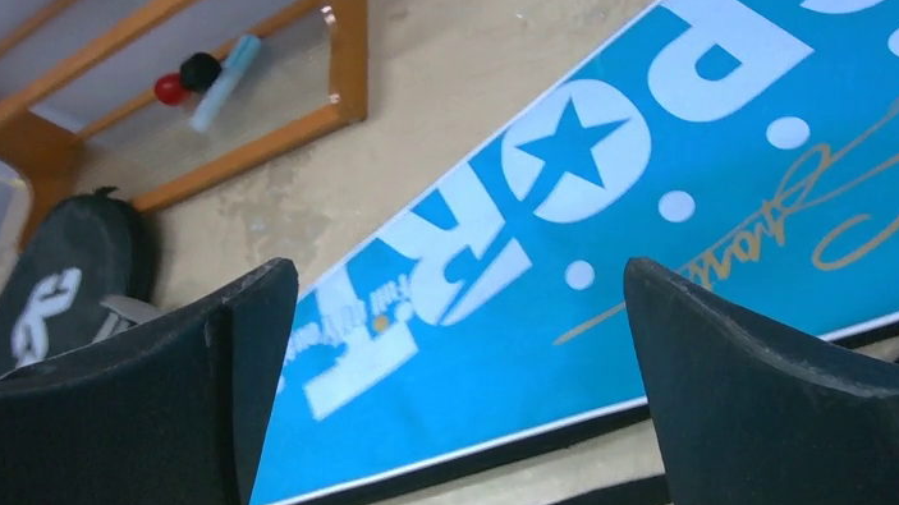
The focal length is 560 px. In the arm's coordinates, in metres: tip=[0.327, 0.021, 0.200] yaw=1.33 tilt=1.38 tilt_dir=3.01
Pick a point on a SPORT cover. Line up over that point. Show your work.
SPORT cover: at (682, 165)
Spot straight below the gripper: (626, 363)
Offset right in the picture ≈ 0.042 m
Offset up in the picture ≈ 0.101 m
Picture right, in the arm's axes = (cos(yaw), sin(yaw)) = (cos(1.33), sin(1.33)) = (0.238, 0.971)
Picture up, in the arm's axes = (-sin(yaw), cos(yaw)) = (-0.971, 0.238)
Move = offset right * picture right + offset up * picture up = 0.042 * (0.238, 0.971) + 0.101 * (-0.971, 0.238) = (-0.088, 0.065) m
Goal = tip + move = (0.327, 0.021) + (-0.088, 0.065) = (0.239, 0.086) m
Distance to move = sqrt((-0.088)^2 + 0.065^2) = 0.109 m
Lined up already (within 0.02 m)? 0.109 >= 0.02, so no
